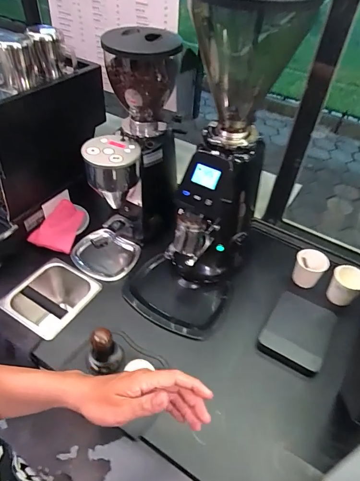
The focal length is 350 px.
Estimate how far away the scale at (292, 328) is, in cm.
77.1
